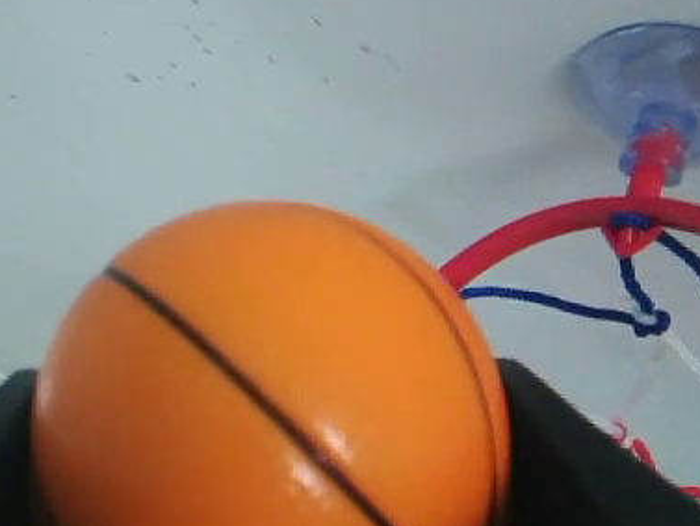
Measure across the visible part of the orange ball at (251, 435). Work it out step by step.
True span ≈ 5.1 cm
Opposite edges: (34, 434), (507, 437)
Apparent span = √((507 − 34)² + (437 − 434)²) = 473 px
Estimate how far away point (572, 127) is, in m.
0.204
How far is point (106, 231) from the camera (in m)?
0.403
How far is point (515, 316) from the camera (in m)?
0.292
